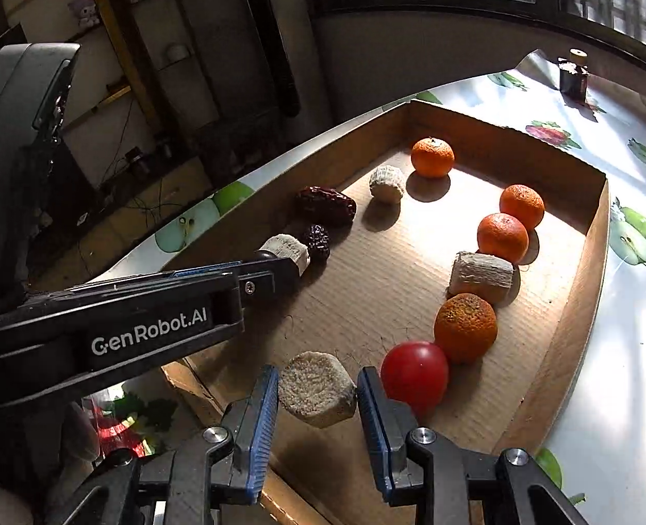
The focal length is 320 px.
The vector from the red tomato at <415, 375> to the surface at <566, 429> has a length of 4 in.
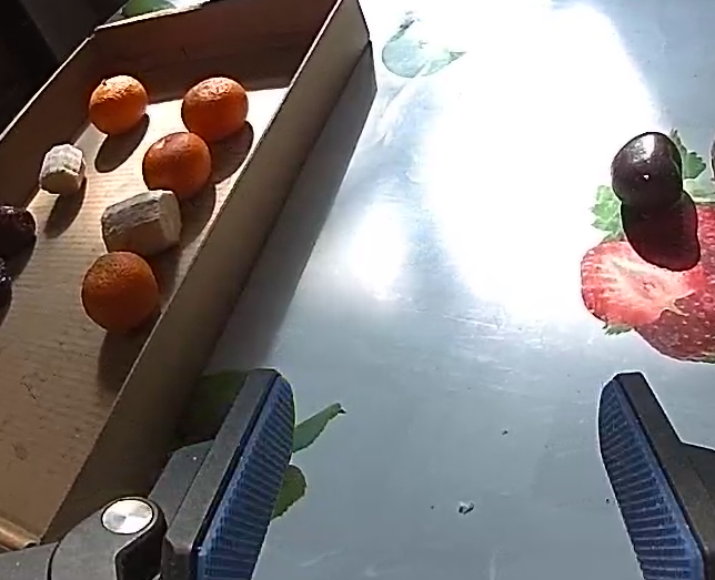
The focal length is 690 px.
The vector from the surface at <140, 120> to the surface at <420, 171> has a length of 7 in.
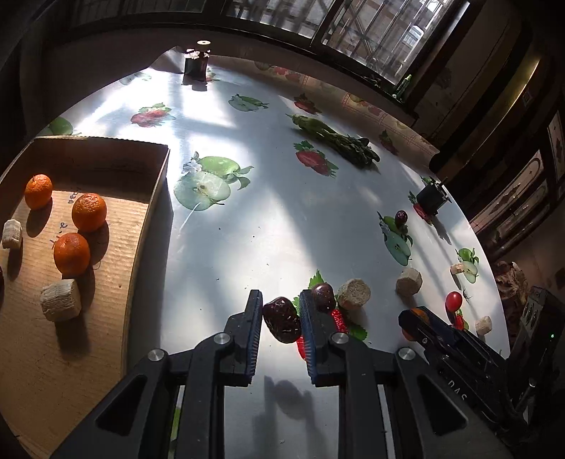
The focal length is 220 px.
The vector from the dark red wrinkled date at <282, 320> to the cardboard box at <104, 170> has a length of 9 in.
